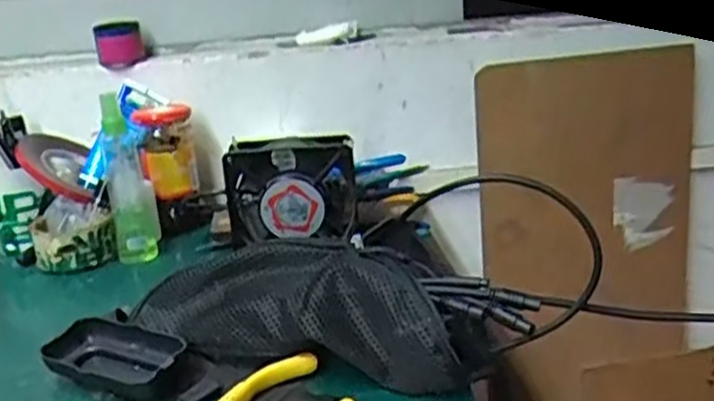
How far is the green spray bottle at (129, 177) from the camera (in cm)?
73.8
